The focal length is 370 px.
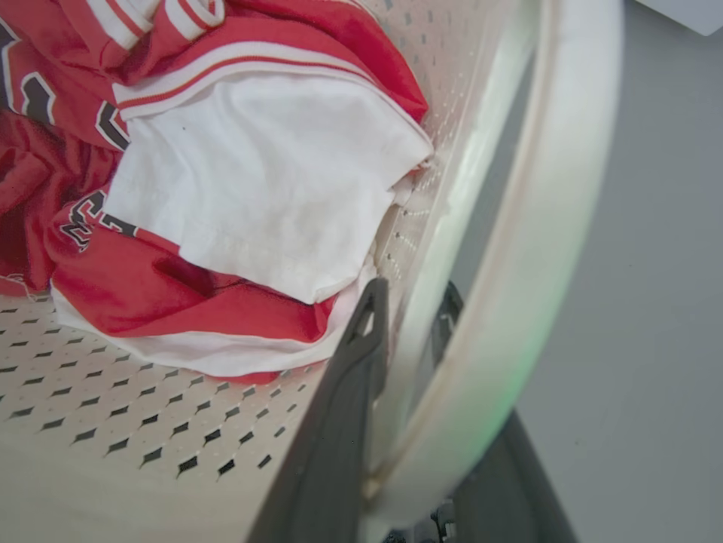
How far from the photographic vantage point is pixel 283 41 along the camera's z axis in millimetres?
186

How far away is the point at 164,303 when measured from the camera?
216 mm

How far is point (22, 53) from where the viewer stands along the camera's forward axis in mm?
194

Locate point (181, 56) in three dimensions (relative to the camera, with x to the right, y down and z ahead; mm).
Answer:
(-93, -111, 199)

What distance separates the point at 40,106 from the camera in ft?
0.663

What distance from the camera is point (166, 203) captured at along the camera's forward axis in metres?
0.206

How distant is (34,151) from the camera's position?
0.686ft

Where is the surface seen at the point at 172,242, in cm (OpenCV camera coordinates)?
(-10.0, -1.6, 20.9)

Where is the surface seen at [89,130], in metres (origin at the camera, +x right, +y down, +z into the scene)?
(-0.145, -0.075, 0.210)

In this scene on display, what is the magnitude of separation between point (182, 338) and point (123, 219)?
0.070 metres

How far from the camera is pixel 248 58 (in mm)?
188

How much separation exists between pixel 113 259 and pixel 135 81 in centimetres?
9.5

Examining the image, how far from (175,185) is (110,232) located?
4.5 cm

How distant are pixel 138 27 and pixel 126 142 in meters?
0.058

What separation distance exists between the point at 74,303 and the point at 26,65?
123 mm

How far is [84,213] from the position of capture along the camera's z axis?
8.23 inches

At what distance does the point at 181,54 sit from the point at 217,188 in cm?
7.2

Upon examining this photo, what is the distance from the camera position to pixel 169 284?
0.214 metres
